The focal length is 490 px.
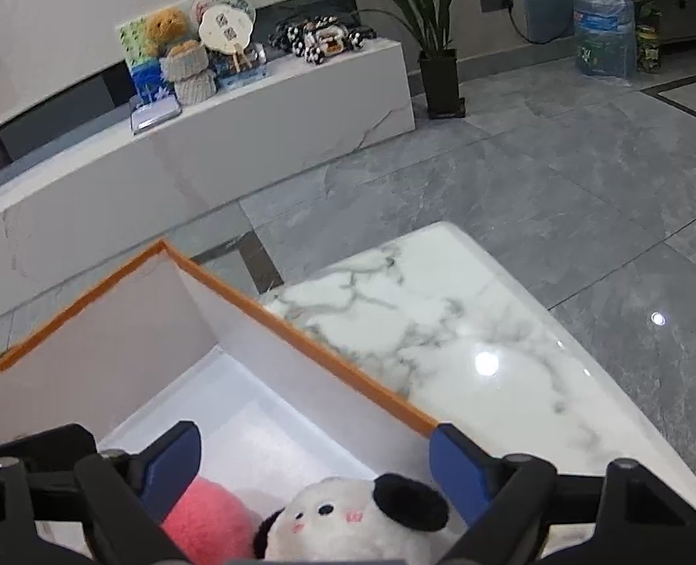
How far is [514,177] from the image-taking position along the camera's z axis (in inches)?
49.87

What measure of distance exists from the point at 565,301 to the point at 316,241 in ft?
1.983

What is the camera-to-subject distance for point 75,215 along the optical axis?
1251 mm

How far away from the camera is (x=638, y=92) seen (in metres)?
1.598

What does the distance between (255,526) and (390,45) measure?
144.0cm

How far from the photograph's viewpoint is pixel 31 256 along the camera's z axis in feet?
4.086

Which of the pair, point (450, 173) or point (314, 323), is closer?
point (314, 323)

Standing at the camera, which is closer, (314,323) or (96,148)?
(314,323)

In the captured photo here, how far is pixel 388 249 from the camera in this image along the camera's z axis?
18.32 inches

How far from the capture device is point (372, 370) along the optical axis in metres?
0.360

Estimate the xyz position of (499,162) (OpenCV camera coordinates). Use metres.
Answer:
(0.434, -0.348, 1.340)

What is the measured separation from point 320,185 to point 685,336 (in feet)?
3.385

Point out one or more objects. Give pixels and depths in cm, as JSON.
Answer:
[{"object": "marble table", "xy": [490, 332], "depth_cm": 36.6}, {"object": "ball", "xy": [208, 520], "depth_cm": 22.3}, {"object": "panda", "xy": [352, 520], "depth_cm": 20.0}]

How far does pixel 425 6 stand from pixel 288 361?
4.907 feet

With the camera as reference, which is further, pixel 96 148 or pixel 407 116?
pixel 407 116

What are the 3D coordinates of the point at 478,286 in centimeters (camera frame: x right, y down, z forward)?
(11.0, 0.2, 40.6)

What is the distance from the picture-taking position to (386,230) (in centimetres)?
118.6

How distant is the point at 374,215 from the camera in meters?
1.242
